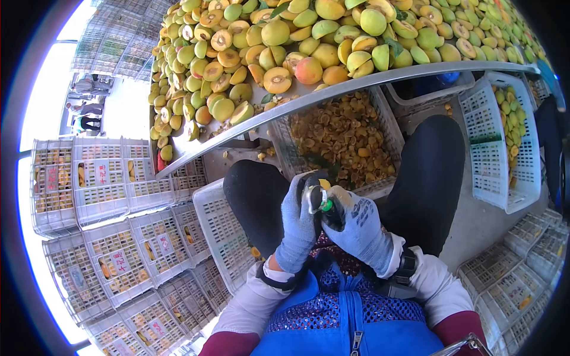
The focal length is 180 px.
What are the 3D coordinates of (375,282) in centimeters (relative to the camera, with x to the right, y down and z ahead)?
(13.2, 17.4, 25.6)

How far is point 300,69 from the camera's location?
1.080ft

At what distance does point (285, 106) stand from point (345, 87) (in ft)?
0.41

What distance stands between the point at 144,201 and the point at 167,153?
30.4 cm

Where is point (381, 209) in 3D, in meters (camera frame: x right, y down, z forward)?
(0.198, 0.066, 0.394)

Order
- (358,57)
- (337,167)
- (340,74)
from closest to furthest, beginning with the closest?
(358,57) → (340,74) → (337,167)

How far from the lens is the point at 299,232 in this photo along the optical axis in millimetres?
260

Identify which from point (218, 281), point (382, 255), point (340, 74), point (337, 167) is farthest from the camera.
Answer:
point (218, 281)

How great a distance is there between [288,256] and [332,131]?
1.645 ft

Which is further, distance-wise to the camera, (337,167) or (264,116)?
(337,167)

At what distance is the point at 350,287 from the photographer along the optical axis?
246mm

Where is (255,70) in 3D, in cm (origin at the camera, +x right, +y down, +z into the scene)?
(-9.8, -25.4, 35.4)

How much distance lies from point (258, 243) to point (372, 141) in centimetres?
51.4

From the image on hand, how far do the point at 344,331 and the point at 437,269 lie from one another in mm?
204

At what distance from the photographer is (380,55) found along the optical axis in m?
0.26

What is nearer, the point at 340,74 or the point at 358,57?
the point at 358,57

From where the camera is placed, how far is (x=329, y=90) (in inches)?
12.37

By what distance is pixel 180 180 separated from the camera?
833 millimetres

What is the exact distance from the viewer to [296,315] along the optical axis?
20.7 cm

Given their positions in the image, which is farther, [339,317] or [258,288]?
[258,288]

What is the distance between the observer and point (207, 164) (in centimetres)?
100.6

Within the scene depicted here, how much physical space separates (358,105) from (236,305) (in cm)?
67.4

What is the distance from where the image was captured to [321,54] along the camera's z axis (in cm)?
32.0
